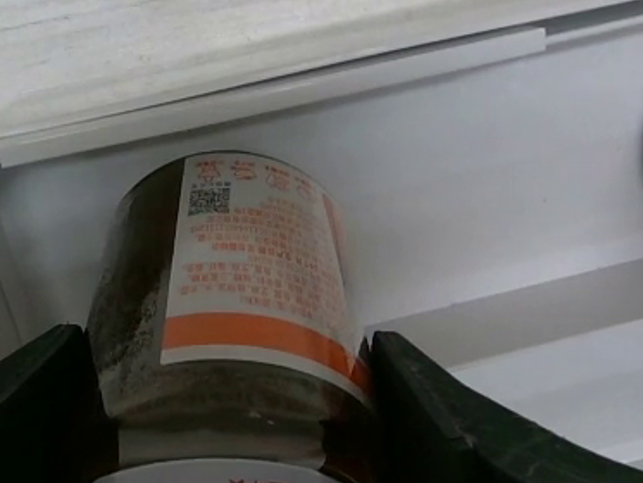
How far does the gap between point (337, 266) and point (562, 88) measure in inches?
3.61

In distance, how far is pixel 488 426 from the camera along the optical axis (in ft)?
0.301

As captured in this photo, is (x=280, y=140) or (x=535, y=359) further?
(x=535, y=359)

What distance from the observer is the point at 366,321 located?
20.8cm

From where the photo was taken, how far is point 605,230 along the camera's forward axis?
0.215 m

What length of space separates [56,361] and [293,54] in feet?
0.341

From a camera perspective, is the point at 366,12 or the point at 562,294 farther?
the point at 562,294

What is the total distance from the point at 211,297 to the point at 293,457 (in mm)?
33

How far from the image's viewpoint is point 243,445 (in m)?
0.095

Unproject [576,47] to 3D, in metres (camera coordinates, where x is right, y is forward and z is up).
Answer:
(0.069, 0.193, 0.052)

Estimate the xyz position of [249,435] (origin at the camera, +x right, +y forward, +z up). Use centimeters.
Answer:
(-1.1, 9.6, -2.8)

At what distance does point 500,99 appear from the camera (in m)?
0.193

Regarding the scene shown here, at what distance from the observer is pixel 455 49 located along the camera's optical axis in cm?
14.6

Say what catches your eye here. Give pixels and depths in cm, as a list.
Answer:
- squat pale jar [230, 314]: 11.3 cm

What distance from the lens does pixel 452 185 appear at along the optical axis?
0.199 metres

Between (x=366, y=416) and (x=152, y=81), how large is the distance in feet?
0.358

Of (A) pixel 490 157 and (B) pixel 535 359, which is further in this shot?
(B) pixel 535 359

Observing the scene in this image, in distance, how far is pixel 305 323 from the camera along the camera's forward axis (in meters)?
0.119
